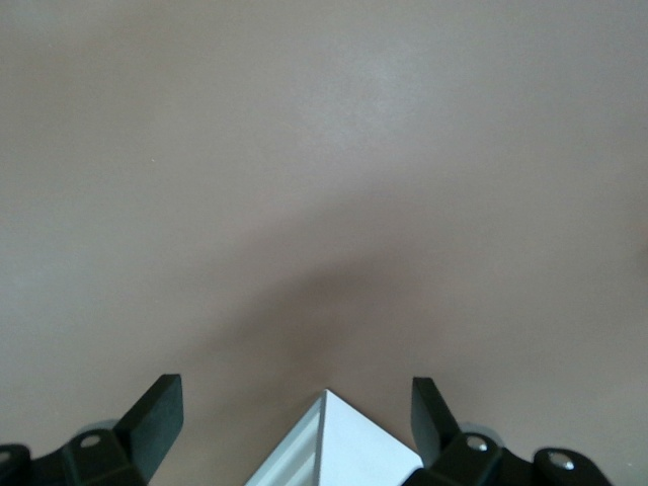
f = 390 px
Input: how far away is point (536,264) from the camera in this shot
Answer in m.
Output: 0.437
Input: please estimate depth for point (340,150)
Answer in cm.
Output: 42.0
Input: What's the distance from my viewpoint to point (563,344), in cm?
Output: 45.6
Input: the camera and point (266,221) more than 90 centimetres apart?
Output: No.
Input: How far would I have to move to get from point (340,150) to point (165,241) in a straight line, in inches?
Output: 8.9
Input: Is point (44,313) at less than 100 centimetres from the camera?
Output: Yes.
